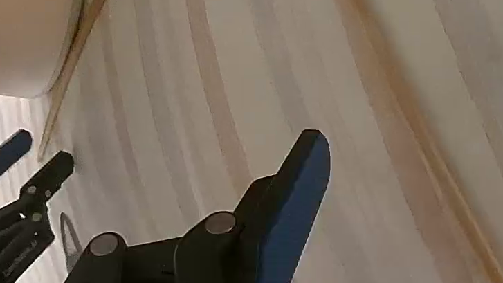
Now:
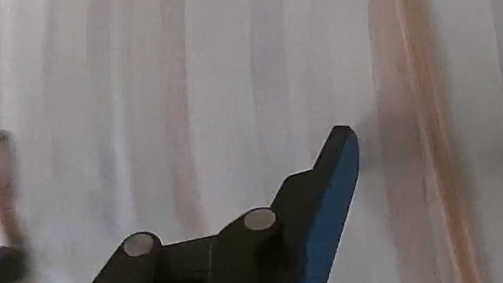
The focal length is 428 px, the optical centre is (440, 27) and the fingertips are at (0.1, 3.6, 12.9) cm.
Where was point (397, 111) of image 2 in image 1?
[400, 146]
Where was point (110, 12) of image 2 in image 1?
[174, 127]
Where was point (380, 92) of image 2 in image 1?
[386, 137]
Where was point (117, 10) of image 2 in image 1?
[179, 124]
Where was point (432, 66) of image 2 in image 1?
[419, 112]
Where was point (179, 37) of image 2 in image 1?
[232, 135]
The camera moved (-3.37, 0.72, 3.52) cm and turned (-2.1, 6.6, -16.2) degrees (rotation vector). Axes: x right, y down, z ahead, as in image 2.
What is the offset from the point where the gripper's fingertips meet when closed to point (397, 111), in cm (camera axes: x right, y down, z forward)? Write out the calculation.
Match in image 1: (400, 146)
Lens distortion: small
With the camera's turn undone = (400, 146) rotated by (2.1, -6.6, 16.2) degrees = (321, 109)
Parallax in x = 321 − 397 = -76 px
Pixels from centre = 321 − 440 = -119 px
Depth = (focal length × move right − pixels from centre × move ahead) ÷ parallax = (428 × (-3.37) − (-119) × 3.52) ÷ (-76) = (-1442.36 − (-418.88)) ÷ (-76) = -1023.48 ÷ (-76) = 13.5 cm
Right of the camera = (x − centre x) × depth ÷ focal length = (397 − 440) × 13.5 ÷ 428 = -1.4 cm
Down from the camera = (y − centre y) × depth ÷ focal length = (111 − 27) × 13.5 ÷ 428 = 2.6 cm
Offset = (right, down, depth) − fingertips = (-1.4, 2.6, 13.5) − (0.1, 3.6, 12.9) = (-1.5, -1.0, 0.6) cm
If I closed now, would that point be between the fingertips? maybe
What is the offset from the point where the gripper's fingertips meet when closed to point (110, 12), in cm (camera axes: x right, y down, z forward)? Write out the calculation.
Match in image 1: (174, 127)
Lens distortion: too large to triangulate
Estimated depth ≈ 14.7 cm
Right of the camera ≈ -14.5 cm
Down from the camera ≈ -0.7 cm
Offset = (right, down, depth) − fingertips = (-14.5, -0.7, 14.7) − (0.1, 3.6, 12.9) = (-14.6, -4.3, 1.8) cm
If I closed now, would that point be between the fingertips? no
